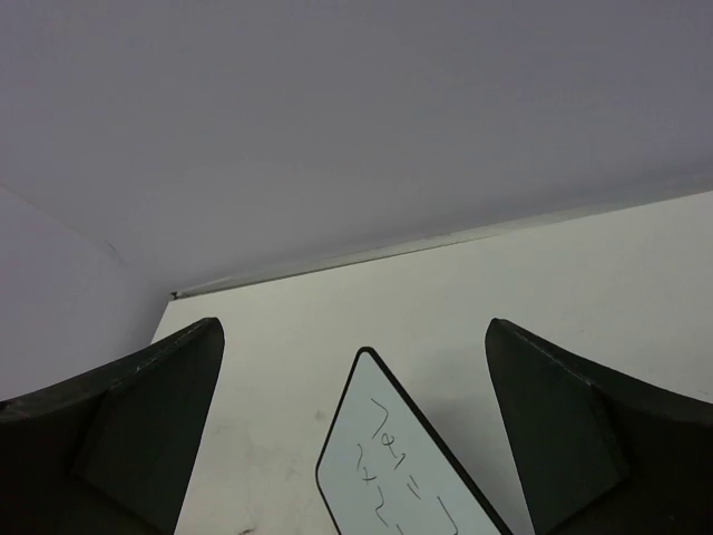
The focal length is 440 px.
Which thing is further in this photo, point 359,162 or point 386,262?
point 386,262

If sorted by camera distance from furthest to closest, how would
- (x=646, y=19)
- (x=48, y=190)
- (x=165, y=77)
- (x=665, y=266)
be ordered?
(x=48, y=190)
(x=165, y=77)
(x=665, y=266)
(x=646, y=19)

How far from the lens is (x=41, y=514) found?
0.224 ft

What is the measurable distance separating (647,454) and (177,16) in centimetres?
55.6

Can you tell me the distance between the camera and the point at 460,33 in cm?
43.9

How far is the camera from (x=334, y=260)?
78.9 centimetres

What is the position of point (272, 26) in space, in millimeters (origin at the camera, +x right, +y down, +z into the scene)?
(-87, -255, 463)

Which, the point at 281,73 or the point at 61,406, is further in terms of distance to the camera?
the point at 281,73

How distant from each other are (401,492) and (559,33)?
1.497 ft

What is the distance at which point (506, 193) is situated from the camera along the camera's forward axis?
0.609m

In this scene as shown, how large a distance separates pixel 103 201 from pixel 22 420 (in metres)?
0.836

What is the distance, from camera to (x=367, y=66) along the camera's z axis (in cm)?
48.5

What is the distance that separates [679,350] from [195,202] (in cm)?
69.4

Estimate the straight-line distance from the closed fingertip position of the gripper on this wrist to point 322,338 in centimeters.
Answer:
54.7

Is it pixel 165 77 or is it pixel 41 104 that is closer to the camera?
pixel 165 77

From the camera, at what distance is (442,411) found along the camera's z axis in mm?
518

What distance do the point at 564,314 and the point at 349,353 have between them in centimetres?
29.3

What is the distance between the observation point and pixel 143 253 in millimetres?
914

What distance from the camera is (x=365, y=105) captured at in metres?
0.527

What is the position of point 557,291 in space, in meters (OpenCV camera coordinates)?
(0.248, 0.031, 0.532)

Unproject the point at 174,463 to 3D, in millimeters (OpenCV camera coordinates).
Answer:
(-46, 50, 110)

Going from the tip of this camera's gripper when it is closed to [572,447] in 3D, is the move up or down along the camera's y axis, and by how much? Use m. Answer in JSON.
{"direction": "down", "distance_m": 0.018}

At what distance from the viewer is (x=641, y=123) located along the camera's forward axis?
489mm

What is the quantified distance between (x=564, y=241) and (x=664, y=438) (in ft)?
1.828

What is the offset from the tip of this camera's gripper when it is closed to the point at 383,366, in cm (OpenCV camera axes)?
(3.1, 7.7, 26.9)

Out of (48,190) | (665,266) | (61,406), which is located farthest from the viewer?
(48,190)

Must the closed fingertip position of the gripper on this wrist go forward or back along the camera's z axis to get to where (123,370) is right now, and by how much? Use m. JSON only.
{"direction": "back", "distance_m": 0.054}
